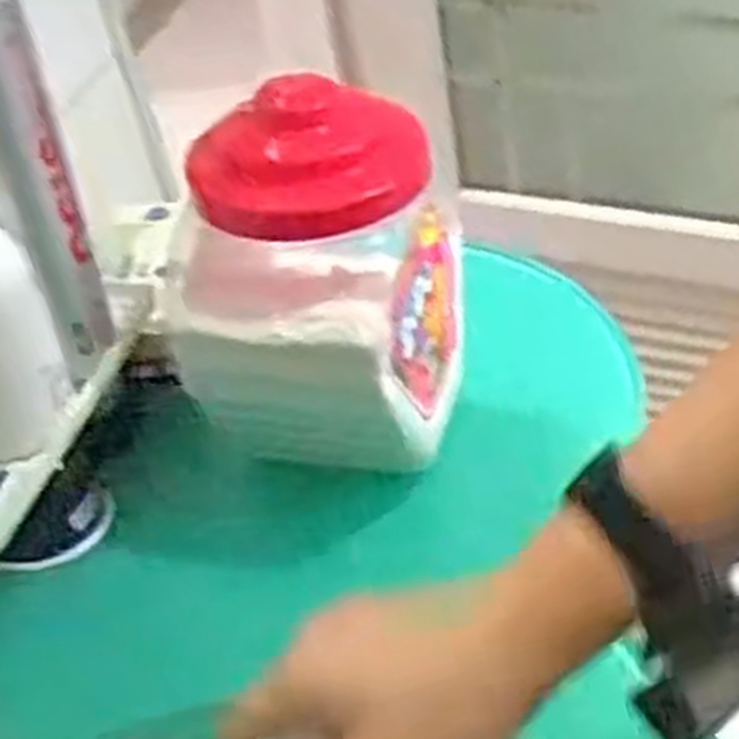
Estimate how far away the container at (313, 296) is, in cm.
62.5
